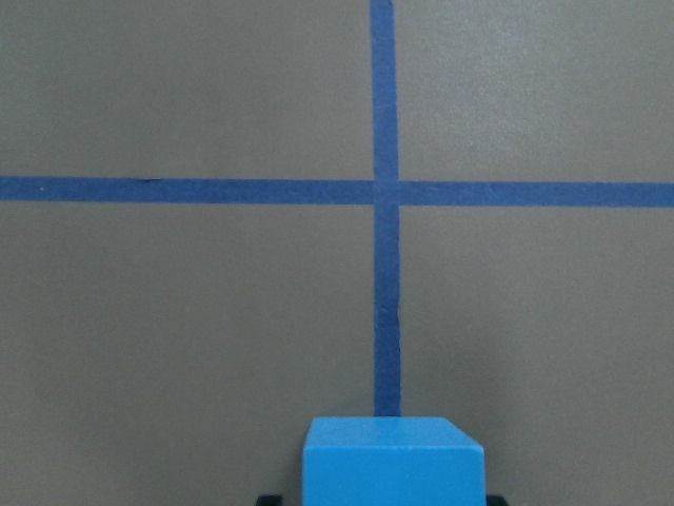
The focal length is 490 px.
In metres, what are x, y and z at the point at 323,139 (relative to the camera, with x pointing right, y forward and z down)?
(-0.005, 0.196, -0.045)

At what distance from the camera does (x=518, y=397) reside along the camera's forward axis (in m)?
0.180

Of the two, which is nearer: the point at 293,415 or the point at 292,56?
the point at 293,415

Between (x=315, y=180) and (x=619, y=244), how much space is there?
0.121 m

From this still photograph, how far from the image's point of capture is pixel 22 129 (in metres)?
0.197

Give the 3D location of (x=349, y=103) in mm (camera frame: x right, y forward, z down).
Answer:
(5, 198, -60)

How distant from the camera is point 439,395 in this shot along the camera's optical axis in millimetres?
180

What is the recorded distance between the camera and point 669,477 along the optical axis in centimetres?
17.5

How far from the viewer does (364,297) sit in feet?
0.610

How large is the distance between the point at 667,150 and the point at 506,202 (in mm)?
69

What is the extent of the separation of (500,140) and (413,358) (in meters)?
0.093

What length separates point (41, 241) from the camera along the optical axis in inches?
7.49

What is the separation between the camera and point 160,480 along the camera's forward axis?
17.7 centimetres

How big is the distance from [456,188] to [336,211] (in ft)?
0.159

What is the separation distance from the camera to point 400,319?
0.185 meters

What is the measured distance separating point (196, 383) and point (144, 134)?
101 millimetres

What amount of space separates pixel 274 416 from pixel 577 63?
0.609ft

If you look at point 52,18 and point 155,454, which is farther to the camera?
point 52,18

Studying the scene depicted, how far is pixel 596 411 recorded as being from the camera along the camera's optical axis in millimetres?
179

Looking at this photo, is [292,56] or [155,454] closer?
[155,454]

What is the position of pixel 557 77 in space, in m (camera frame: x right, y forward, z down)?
(0.090, 0.199, -0.071)
